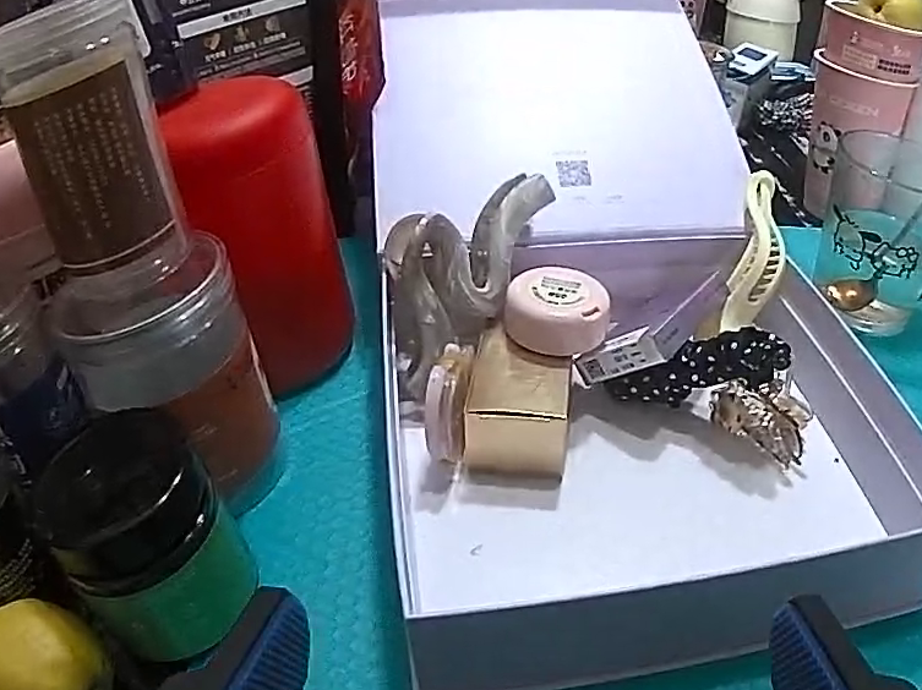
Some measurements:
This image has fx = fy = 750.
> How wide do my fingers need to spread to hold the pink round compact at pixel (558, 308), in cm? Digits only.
4.8
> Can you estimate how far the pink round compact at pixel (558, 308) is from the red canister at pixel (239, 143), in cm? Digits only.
16.3
